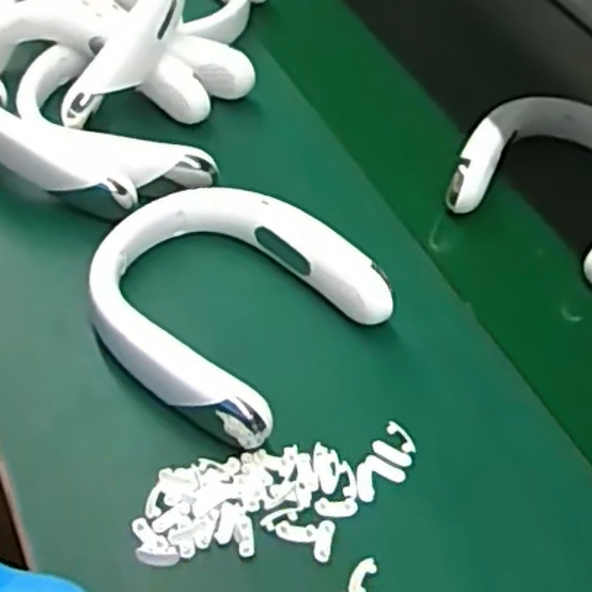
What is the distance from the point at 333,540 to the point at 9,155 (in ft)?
1.34

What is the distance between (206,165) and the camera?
2.413ft

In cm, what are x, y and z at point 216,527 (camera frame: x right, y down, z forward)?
(-5.5, 15.7, 55.3)

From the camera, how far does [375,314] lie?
686 mm

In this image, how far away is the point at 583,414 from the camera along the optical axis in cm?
74.4

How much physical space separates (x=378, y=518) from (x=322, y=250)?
22.5 centimetres

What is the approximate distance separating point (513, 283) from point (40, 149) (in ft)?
1.53

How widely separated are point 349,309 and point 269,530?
0.681 feet

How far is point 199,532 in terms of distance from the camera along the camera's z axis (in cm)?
54.3

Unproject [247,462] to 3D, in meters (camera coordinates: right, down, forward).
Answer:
(-0.036, 0.120, 0.587)

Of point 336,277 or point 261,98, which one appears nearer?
point 336,277

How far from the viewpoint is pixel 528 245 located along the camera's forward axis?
830 mm

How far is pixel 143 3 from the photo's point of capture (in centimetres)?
77.5

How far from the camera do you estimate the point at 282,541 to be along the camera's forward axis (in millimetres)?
557

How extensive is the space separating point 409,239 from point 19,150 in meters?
0.36

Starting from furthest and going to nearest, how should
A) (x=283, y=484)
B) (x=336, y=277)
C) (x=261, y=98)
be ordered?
(x=261, y=98), (x=336, y=277), (x=283, y=484)

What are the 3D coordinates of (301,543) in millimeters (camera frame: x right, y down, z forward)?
(3, 168, 558)

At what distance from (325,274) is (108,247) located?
18.2 centimetres

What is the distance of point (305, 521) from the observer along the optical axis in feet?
1.86

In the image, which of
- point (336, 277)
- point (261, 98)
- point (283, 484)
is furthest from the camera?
point (261, 98)

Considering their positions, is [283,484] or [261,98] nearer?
[283,484]

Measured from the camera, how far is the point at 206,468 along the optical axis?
57.6 cm
